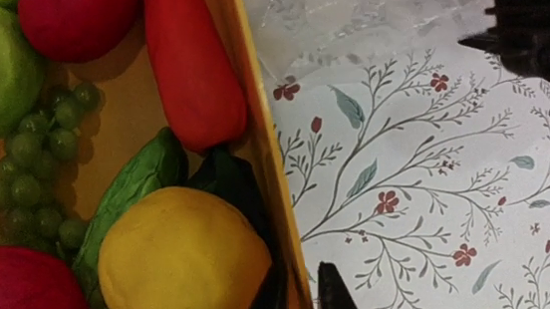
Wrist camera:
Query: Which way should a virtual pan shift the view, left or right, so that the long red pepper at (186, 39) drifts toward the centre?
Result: Left
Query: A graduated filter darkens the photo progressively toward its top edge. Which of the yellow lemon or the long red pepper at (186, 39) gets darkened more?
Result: The long red pepper
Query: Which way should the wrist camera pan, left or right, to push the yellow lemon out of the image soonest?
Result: Right
